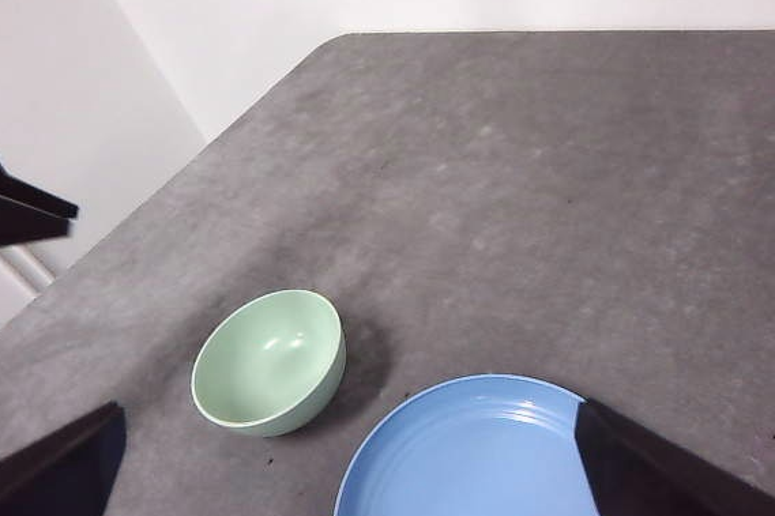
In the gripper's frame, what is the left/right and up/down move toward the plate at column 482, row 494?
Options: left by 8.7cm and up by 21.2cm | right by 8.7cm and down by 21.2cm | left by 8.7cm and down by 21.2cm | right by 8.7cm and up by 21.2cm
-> right by 8.7cm and down by 21.2cm
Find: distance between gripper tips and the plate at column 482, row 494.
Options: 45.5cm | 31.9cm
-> 31.9cm
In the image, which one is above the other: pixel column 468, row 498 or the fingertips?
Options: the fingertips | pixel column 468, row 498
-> the fingertips
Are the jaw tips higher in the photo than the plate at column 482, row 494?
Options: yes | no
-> yes
